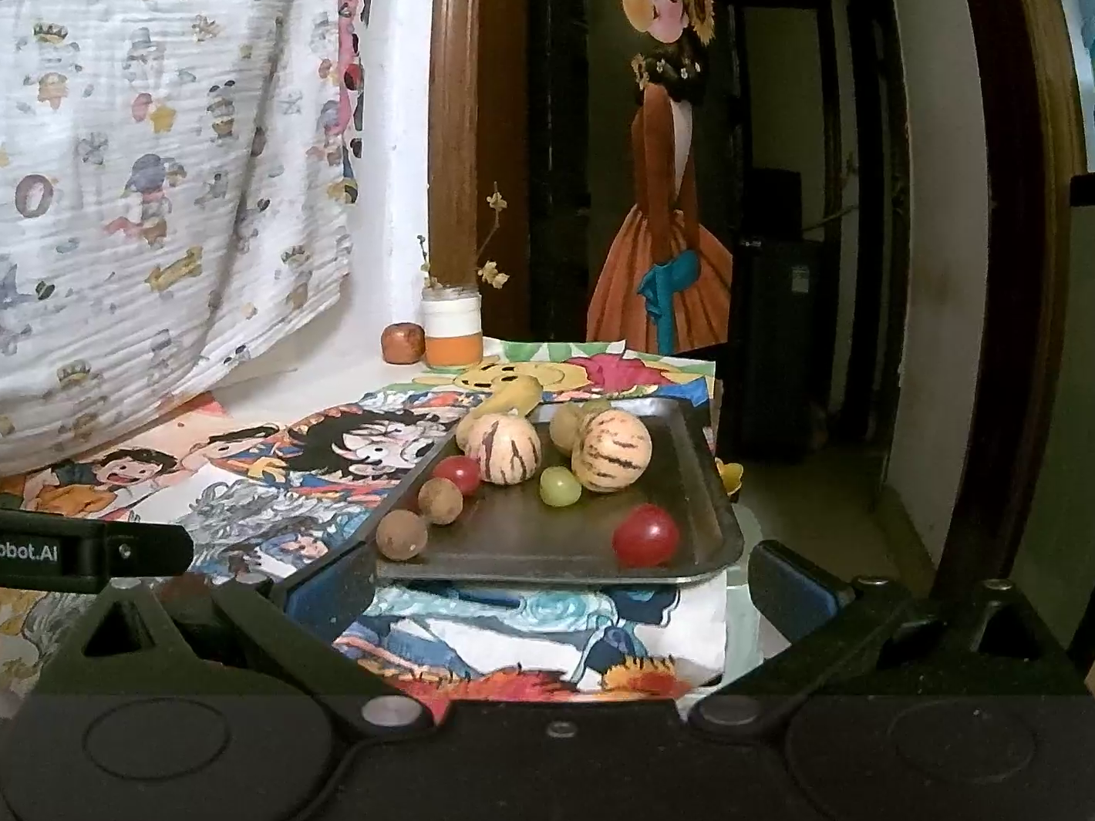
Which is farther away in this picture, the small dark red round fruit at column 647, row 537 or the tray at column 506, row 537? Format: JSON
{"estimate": "tray"}
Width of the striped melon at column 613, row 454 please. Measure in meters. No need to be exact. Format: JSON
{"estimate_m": 0.05}
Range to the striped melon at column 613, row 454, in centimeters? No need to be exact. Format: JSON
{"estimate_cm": 35}
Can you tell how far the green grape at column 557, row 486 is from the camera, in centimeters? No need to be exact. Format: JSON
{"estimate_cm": 35}
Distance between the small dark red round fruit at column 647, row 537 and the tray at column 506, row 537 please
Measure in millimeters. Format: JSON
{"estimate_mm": 90}
